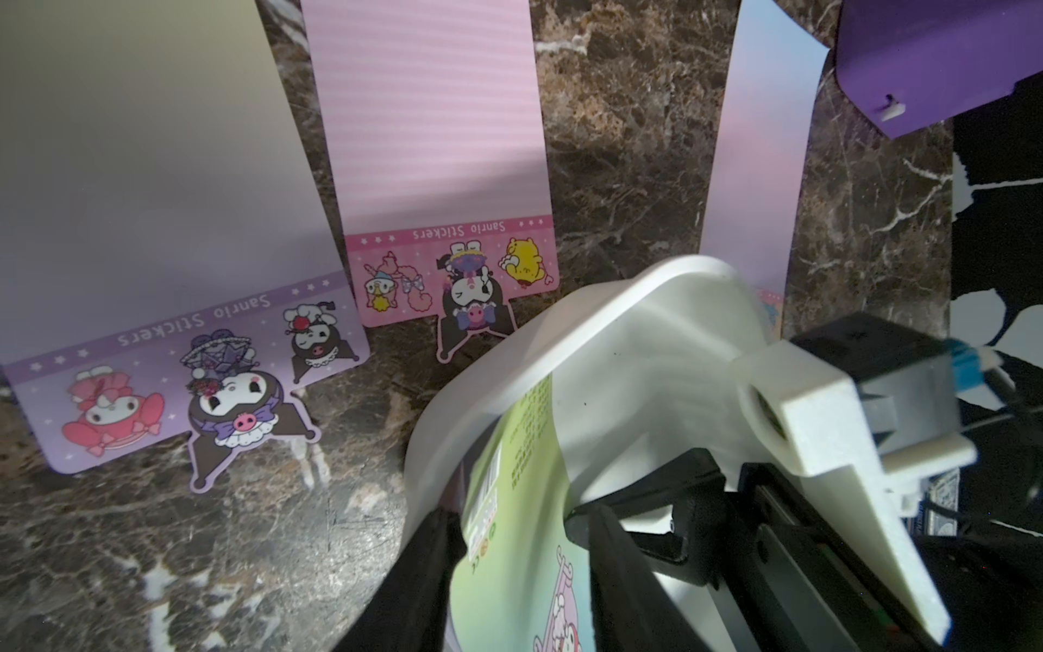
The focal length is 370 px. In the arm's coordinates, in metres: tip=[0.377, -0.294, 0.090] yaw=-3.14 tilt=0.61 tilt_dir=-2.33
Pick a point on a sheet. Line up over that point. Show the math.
Sheet: pixel (171, 270)
Where the gripper would land: (492, 498)
Gap right in the image ≈ -0.089 m
Gap up in the image ≈ 0.064 m
Image right, in the arm's axes = (cos(yaw), sin(yaw)) = (cos(-3.14), sin(-3.14)) = (-1.000, -0.002)
Image up, in the arm's axes = (-sin(yaw), cos(yaw)) = (0.002, -1.000)
Move = gap right × image right + gap up × image up = -0.089 × (-1.000, -0.002) + 0.064 × (0.002, -1.000) = (0.089, -0.064) m
New position = tip + move = (0.377, -0.294) + (0.089, -0.064) = (0.466, -0.358) m
Length of the move = √(0.089² + (-0.064)²) = 0.110 m
Already lined up (within 0.02 m)? 0.110 ≥ 0.02, so no
